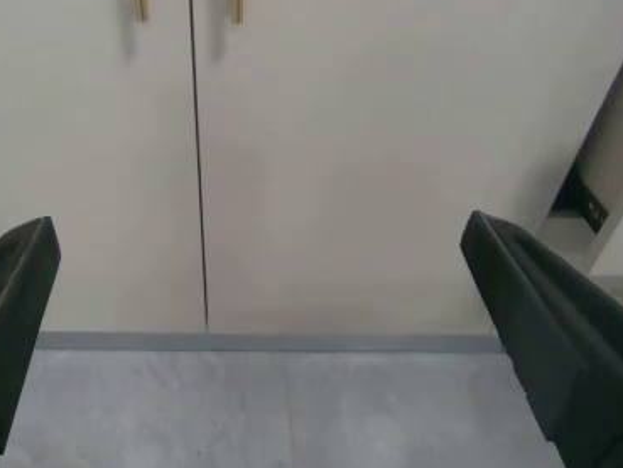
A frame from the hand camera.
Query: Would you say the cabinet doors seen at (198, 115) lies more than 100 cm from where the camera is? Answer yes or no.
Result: no
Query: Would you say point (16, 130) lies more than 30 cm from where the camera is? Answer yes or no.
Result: yes
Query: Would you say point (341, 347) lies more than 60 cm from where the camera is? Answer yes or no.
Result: yes
